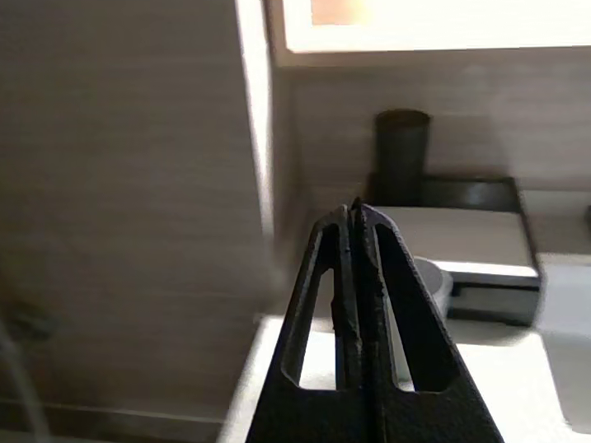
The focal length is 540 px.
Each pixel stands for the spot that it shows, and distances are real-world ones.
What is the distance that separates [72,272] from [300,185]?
13.83 inches

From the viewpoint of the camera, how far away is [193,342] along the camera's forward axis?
30.38 inches

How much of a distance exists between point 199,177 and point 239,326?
22.8 cm

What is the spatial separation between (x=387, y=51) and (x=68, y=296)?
21.66 inches

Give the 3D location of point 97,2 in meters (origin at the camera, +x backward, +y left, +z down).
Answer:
(-0.545, 0.195, -0.215)

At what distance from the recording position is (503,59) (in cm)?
58.5

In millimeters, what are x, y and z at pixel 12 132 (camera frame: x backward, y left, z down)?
(-647, 334, -104)

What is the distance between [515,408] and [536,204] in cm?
40.6

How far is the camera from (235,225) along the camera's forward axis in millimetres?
651

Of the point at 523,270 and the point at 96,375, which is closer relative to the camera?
the point at 523,270

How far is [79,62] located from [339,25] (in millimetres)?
336

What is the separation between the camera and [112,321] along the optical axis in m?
0.782

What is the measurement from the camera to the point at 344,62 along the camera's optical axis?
24.62 inches

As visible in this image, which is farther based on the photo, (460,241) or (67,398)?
(67,398)

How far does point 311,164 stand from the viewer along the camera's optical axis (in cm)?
86.5

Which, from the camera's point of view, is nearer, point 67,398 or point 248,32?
point 248,32

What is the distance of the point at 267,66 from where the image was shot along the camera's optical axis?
62.1 centimetres

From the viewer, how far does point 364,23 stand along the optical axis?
0.720m

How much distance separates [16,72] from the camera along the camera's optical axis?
60.4 centimetres

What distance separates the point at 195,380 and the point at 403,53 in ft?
1.809

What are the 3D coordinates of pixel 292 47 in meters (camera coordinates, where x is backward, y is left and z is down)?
(-0.633, 0.004, -0.201)
